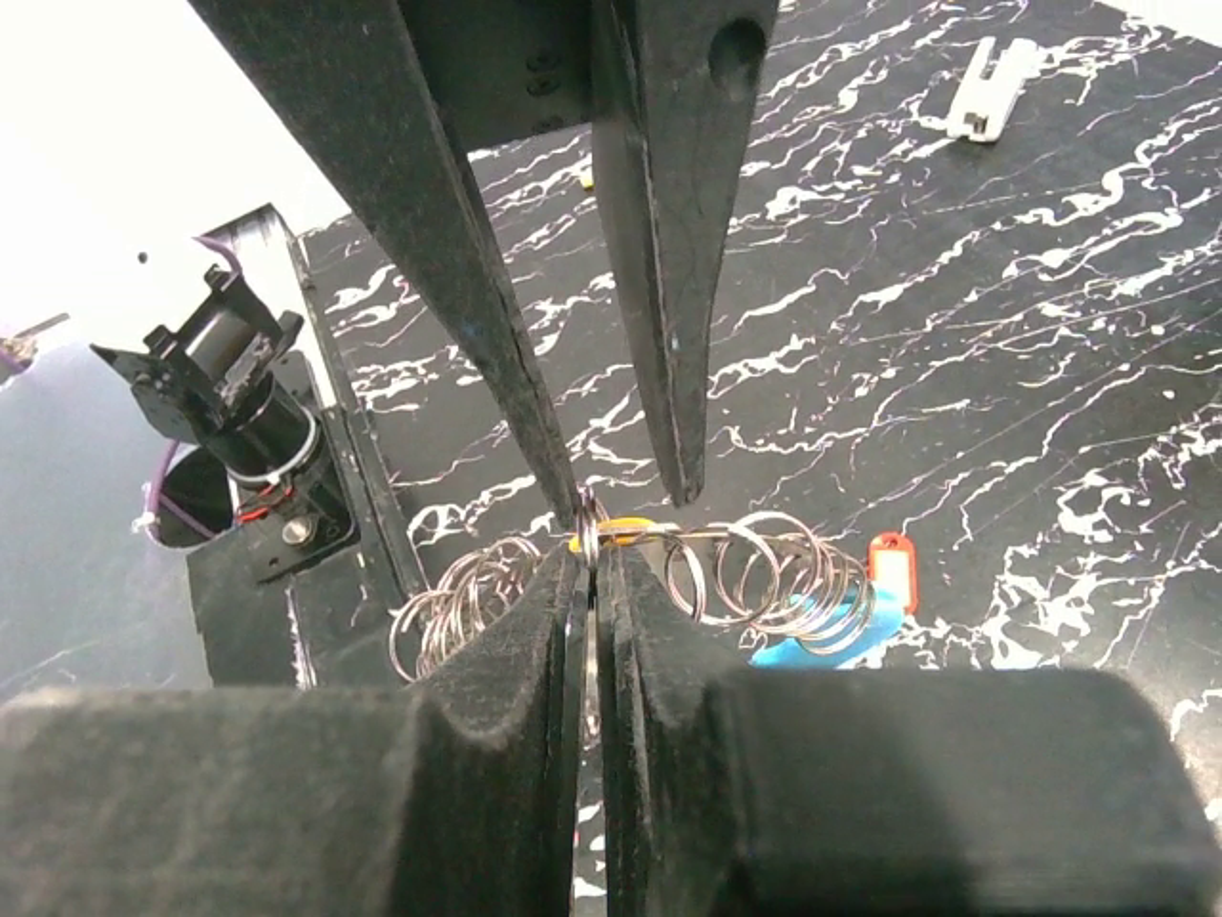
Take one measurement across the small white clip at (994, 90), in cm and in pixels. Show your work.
Physical span: about 4.0 cm
Endpoints: (965, 78), (1014, 99)
Apparent span = sqrt((1014 - 965)^2 + (99 - 78)^2) = 53 px
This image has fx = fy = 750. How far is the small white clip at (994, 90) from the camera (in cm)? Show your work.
Distance from the camera = focal length * physical span / apparent span = 750 * 4.0 / 53 = 56.6 cm
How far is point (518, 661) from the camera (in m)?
0.09
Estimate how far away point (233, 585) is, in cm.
46.6
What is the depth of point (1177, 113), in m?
0.53
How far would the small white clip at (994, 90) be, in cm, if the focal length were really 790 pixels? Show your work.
Distance from the camera = focal length * physical span / apparent span = 790 * 4.0 / 53 = 59.6 cm
